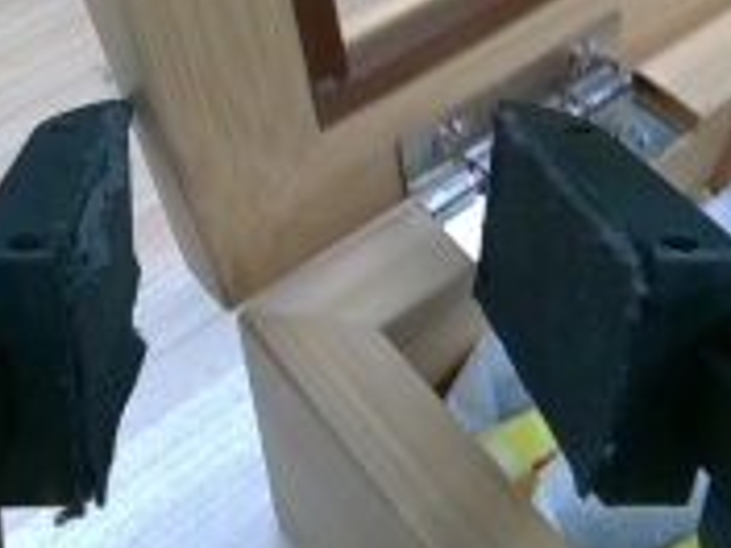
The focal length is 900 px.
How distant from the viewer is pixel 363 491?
101 millimetres

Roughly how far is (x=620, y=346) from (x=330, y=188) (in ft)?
0.12

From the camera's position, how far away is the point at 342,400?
0.10m

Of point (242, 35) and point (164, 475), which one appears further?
point (164, 475)

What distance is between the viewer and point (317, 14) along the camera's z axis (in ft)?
0.29

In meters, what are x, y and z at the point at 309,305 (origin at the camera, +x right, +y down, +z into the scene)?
(-0.007, 0.003, 0.104)

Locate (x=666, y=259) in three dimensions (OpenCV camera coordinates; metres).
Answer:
(0.024, -0.001, 0.076)

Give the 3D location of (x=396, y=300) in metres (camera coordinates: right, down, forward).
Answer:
(0.003, 0.003, 0.108)

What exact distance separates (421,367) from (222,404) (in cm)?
7.4

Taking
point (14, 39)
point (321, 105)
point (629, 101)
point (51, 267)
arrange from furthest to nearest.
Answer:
1. point (14, 39)
2. point (629, 101)
3. point (321, 105)
4. point (51, 267)

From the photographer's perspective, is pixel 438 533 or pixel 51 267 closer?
pixel 51 267

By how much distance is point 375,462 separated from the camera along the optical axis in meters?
0.10

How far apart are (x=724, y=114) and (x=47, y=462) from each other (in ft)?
0.33

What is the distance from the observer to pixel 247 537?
0.17 meters

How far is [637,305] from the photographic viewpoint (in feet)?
0.25

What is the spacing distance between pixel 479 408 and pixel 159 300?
9.0cm

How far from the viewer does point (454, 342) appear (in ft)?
0.40

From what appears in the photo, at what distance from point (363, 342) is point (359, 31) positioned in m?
0.04

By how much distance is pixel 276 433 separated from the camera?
0.376 ft

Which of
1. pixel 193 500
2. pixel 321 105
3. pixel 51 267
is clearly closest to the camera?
pixel 51 267

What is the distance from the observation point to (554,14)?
10.8 cm

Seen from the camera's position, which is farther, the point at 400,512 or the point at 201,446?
the point at 201,446

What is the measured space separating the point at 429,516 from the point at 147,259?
0.402 feet
